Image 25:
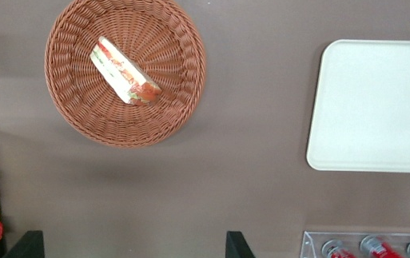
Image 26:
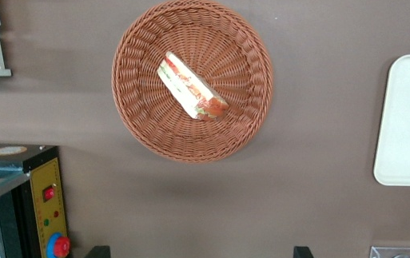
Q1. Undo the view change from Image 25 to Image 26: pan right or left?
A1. right

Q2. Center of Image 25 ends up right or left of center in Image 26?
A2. right

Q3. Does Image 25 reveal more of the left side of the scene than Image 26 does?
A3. no

